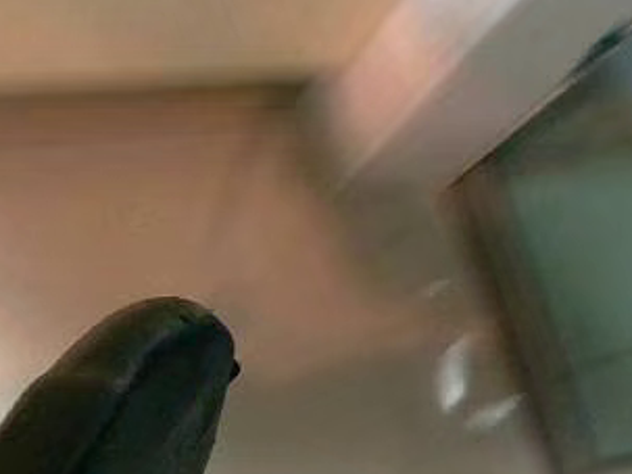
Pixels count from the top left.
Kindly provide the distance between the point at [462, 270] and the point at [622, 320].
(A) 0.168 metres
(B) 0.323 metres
(A)
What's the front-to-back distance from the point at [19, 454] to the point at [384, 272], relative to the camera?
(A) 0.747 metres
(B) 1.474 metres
(A)
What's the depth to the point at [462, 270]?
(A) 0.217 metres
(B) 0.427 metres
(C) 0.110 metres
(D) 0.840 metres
(D)
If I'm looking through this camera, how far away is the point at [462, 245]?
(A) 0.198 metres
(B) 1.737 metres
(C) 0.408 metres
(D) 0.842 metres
(D)
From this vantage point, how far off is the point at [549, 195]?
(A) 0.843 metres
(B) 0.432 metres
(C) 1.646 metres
(A)
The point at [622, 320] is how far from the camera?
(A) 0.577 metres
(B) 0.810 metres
(B)
